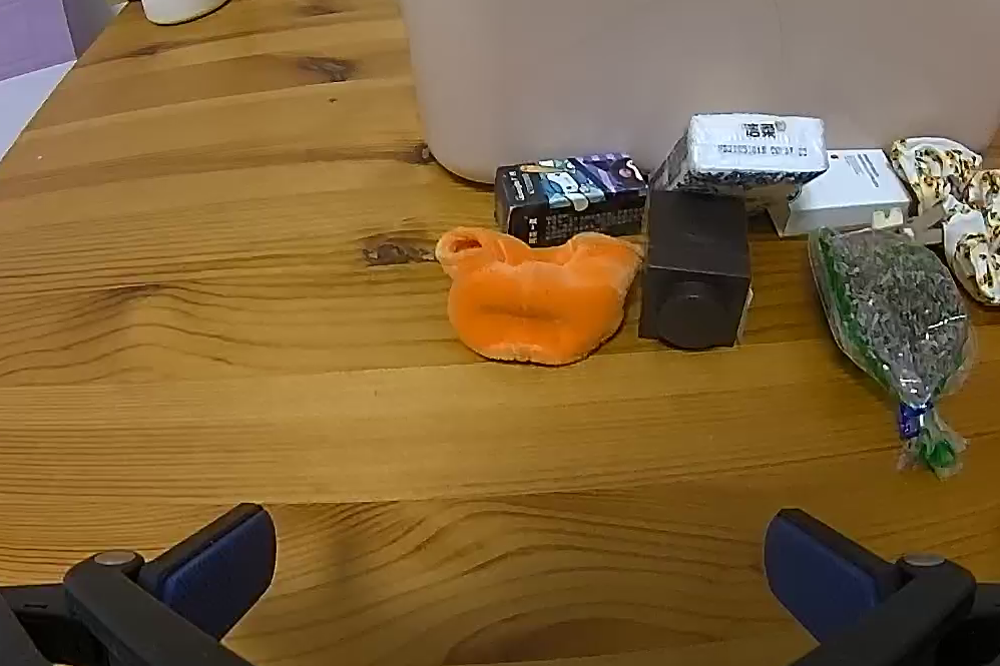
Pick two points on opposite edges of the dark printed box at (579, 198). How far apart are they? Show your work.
Actual size ≈ 5.3 cm
Edge pixels: (495, 209), (645, 190)
Size in the image = √((645 - 495)² + (209 - 190)²) = 151 px
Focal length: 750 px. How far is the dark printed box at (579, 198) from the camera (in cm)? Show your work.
Distance from the camera = focal length × actual size / size in the image = 750 × 5.3 / 151 = 26.3 cm
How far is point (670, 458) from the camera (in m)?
0.21
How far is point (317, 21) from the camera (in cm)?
41.7
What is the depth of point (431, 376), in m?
0.23
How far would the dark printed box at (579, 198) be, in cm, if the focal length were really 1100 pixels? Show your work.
Distance from the camera = focal length × actual size / size in the image = 1100 × 5.3 / 151 = 38.6 cm
